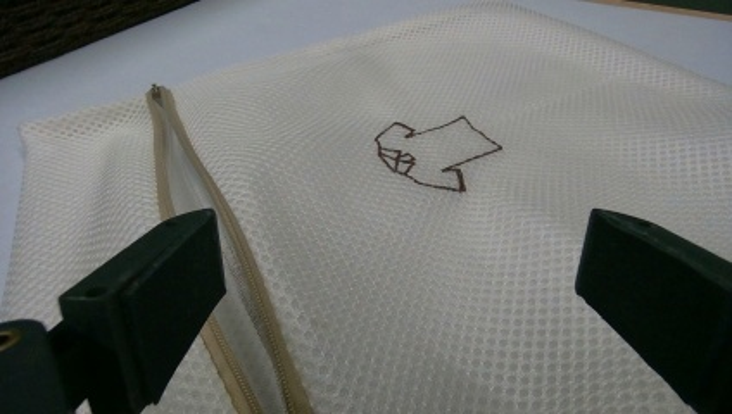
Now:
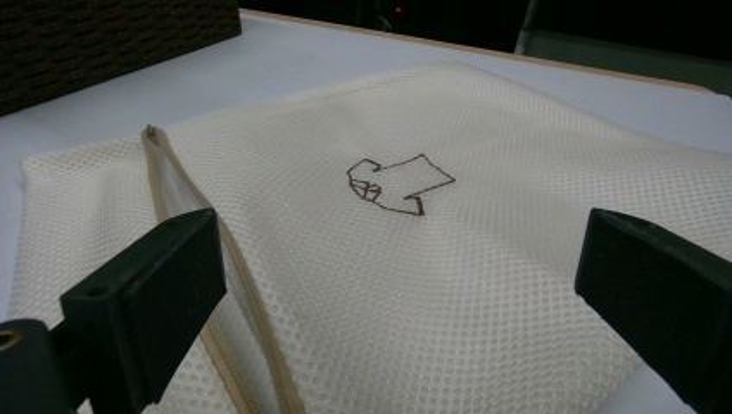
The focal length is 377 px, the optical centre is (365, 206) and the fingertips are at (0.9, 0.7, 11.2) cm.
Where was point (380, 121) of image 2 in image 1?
[414, 77]
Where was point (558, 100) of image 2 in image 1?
[629, 48]
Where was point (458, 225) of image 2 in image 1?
[506, 204]
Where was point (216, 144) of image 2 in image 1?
[226, 106]
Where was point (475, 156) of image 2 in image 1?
[526, 118]
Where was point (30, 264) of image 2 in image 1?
[25, 247]
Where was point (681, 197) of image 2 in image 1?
out of view
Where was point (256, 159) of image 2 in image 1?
[270, 125]
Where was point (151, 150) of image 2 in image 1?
[157, 114]
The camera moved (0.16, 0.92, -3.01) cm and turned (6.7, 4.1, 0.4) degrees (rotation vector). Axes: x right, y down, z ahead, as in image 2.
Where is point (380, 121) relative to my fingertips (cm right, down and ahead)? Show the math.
In image 1: (414, 77)
Lens distortion: small
Without the rotation = (414, 77) rotated by (-6.7, -4.1, -0.4) degrees = (385, 125)
Disparity in x = 385 - 380 = 5 px, too small to triangulate
Depth by eye: about 29.4 cm
Right of the camera = (x - centre x) * depth / focal length = (380 - 365) * 29.4 / 377 = 1.2 cm
Down from the camera = (y - centre y) * depth / focal length = (121 - 206) * 29.4 / 377 = -6.6 cm
Offset = (right, down, depth) - fingertips = (1.2, -6.6, 29.4) - (0.9, 0.7, 11.2) = (0.3, -7.3, 18.2) cm
Is that point where the fingertips would close? no
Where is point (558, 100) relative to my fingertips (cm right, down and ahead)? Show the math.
In image 1: (629, 48)
Lens distortion: small
Without the rotation = (629, 48) rotated by (-6.7, -4.1, -0.4) degrees = (581, 102)
Disparity in x = 581 - 558 = 23 px
Pixels from centre = 581 - 365 = 216 px
Depth = (focal length * move right - pixels from centre * move ahead) / disparity = (377 * 0.16 - 216 * (-3.01)) / 23 = (60.32 - (-650.16)) / 23 = 710.48 / 23 = 30.9 cm
Right of the camera: about 16.0 cm
Down from the camera: about -8.8 cm
Offset = (right, down, depth) - fingertips = (16.0, -8.8, 30.9) - (0.9, 0.7, 11.2) = (15.1, -9.5, 19.7) cm
Is that point where the fingertips would close? no
